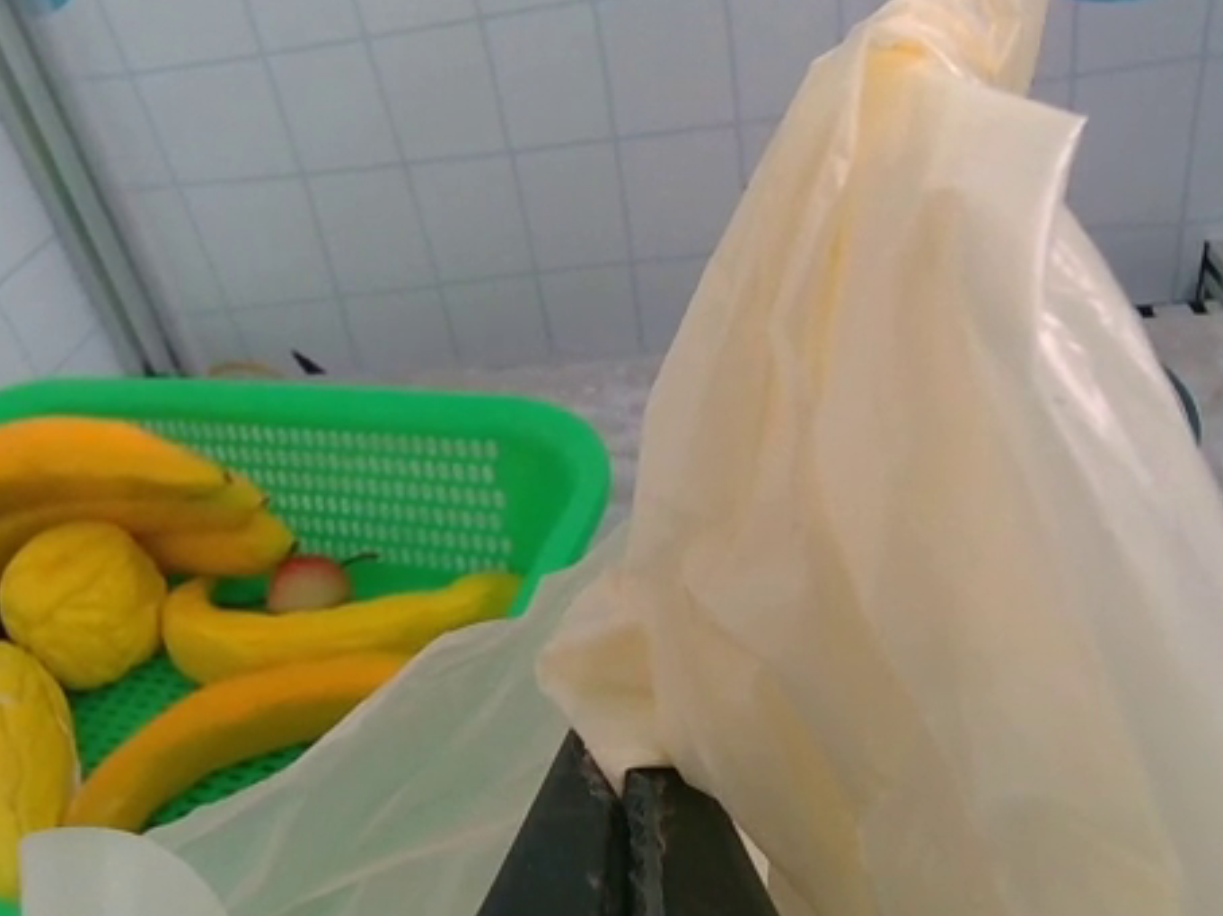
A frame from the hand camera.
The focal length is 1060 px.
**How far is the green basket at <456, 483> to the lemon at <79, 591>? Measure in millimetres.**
170

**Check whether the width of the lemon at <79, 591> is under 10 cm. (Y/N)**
Y

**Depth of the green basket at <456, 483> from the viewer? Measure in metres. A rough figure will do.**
0.48

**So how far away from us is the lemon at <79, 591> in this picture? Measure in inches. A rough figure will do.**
18

